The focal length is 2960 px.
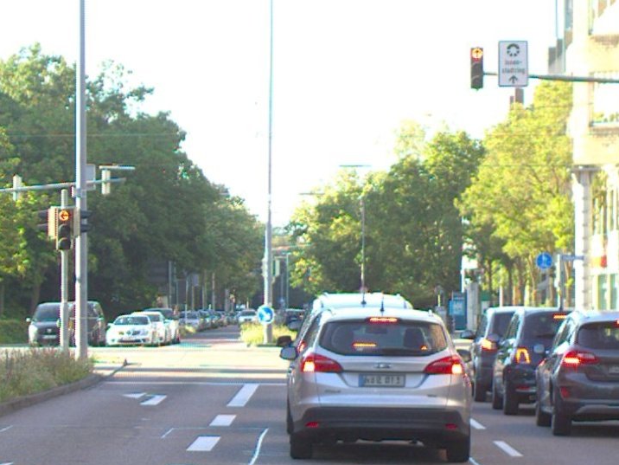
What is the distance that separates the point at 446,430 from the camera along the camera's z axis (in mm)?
29073

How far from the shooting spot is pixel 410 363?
2805 centimetres

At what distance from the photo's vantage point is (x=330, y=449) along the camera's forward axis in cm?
2891

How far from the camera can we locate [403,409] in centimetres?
2818

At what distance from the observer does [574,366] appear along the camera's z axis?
34.8m

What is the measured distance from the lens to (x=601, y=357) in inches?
1366

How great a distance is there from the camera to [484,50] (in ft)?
188

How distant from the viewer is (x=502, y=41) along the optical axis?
187 feet
